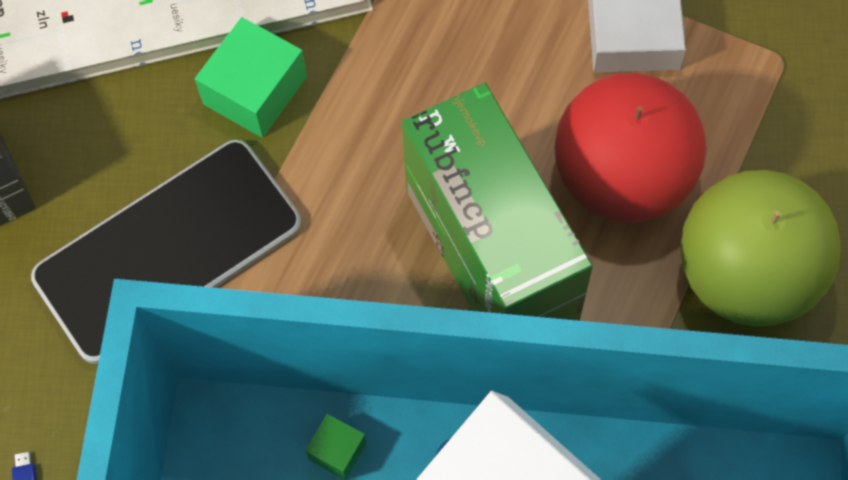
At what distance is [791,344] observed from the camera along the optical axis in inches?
27.70

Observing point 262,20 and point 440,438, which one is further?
point 262,20

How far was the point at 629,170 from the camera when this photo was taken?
795 mm

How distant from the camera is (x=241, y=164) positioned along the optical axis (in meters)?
0.865

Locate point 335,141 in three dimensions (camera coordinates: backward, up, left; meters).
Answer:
(-0.878, 0.057, 0.051)

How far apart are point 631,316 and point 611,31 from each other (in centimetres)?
16.5

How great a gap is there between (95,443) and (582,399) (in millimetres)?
248

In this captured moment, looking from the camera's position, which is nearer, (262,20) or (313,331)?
(313,331)

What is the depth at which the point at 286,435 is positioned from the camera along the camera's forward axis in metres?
0.812

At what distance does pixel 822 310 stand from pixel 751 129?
113 mm

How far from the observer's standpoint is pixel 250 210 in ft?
2.803

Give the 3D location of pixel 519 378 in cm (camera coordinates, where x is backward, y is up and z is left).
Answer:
(-76.2, -6.9, -4.8)

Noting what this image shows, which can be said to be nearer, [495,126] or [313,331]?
[313,331]

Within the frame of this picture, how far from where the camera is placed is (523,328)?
0.709m

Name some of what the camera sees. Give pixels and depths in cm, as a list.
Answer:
- box [492,211]: 76.1 cm
- plug [23,467]: 80.8 cm

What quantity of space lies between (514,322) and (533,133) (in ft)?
0.643

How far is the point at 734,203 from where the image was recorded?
2.566ft

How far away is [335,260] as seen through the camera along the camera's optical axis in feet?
2.793
